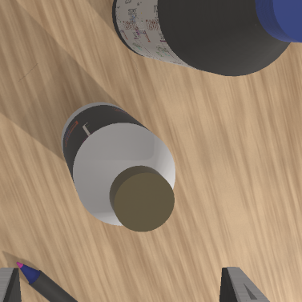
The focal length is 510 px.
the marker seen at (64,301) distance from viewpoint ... 38.6 centimetres
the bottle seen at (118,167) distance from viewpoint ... 25.8 centimetres
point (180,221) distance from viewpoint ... 40.9 centimetres
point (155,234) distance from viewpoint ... 40.6 centimetres
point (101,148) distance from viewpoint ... 27.0 centimetres
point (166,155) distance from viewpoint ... 28.1 centimetres
